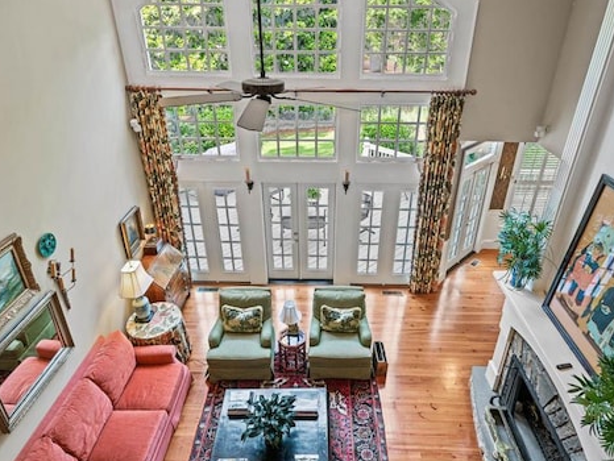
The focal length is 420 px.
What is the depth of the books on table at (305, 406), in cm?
438.3
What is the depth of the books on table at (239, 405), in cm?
439.1
